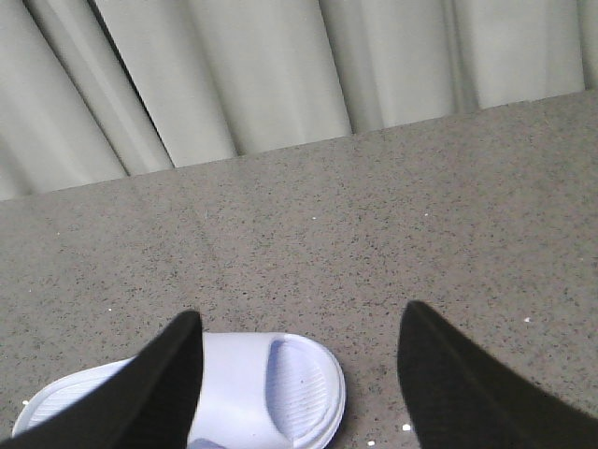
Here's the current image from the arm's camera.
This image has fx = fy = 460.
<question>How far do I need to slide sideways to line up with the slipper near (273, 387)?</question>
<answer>0.018 metres left</answer>
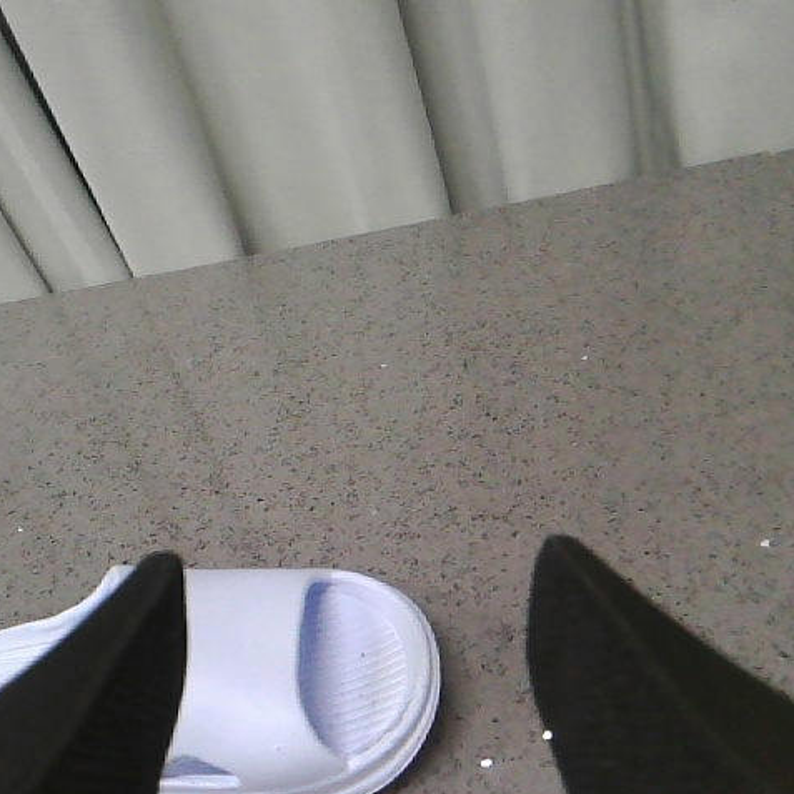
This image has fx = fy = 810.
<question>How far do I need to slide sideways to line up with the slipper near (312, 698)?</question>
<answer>0.016 metres left</answer>
